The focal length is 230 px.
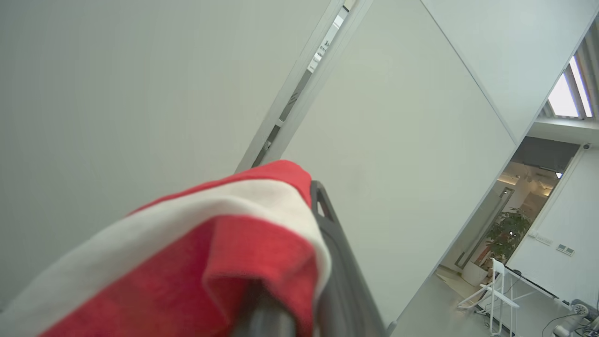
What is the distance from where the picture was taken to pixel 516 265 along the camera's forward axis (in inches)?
112.91

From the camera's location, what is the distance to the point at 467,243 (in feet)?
13.32

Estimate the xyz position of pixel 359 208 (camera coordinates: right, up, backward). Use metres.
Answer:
(0.206, -0.137, -0.774)

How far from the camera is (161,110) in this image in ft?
1.58

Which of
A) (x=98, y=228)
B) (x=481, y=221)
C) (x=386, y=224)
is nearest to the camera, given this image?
(x=98, y=228)

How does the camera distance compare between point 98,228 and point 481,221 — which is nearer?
point 98,228

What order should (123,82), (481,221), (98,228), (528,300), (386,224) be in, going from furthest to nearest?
1. (481,221)
2. (528,300)
3. (386,224)
4. (98,228)
5. (123,82)

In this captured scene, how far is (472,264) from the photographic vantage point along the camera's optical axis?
155.37 inches

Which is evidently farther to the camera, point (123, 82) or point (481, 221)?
point (481, 221)

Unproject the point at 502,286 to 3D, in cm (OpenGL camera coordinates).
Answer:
(259.4, -149.8, -278.2)

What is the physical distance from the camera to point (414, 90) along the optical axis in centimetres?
69.6

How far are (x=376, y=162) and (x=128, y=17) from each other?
27.77 inches

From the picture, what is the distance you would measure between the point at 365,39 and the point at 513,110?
780 millimetres

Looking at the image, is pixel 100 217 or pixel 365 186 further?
pixel 365 186

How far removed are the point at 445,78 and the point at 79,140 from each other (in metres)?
0.98

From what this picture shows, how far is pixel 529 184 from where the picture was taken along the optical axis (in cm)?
366.0

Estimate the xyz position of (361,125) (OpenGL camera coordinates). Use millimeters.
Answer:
(183, 124, -670)

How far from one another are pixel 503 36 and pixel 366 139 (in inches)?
24.76

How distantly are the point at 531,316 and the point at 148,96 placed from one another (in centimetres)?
420.6

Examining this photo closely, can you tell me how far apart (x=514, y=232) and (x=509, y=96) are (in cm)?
401.7

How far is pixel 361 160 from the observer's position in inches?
27.98

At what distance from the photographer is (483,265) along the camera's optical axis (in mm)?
3805

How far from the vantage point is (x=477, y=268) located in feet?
12.69
